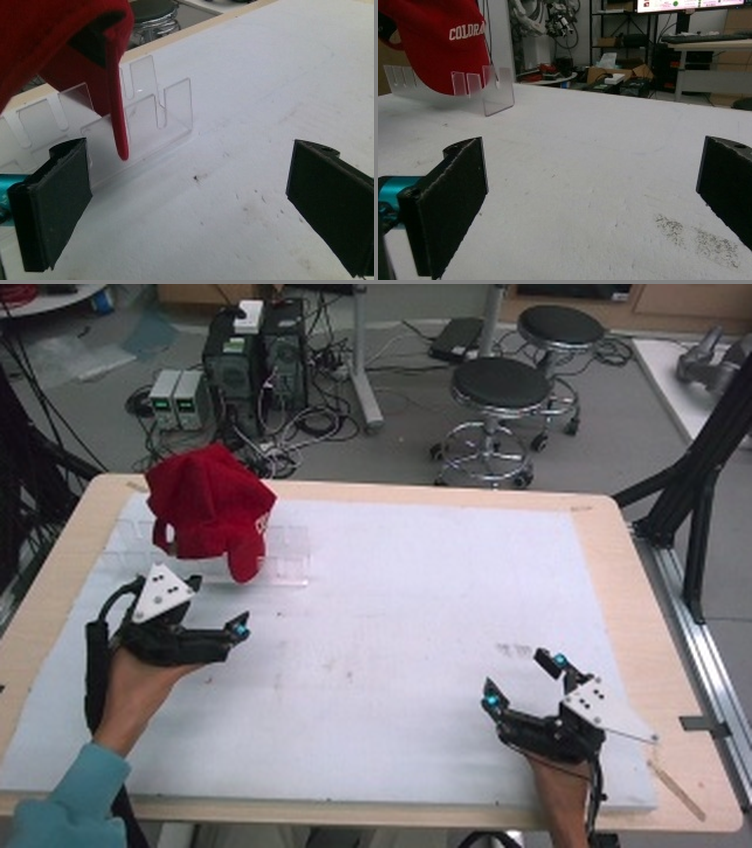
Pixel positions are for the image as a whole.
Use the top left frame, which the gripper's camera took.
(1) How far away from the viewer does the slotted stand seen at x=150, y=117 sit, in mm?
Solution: 232 millimeters
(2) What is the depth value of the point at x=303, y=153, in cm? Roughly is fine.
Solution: 10 centimeters
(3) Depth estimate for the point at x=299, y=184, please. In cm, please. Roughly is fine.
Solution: 10 centimeters
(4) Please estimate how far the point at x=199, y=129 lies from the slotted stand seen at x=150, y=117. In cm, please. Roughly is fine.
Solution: 8 centimeters
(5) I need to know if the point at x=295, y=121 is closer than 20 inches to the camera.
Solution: yep
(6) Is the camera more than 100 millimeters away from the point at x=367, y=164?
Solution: yep
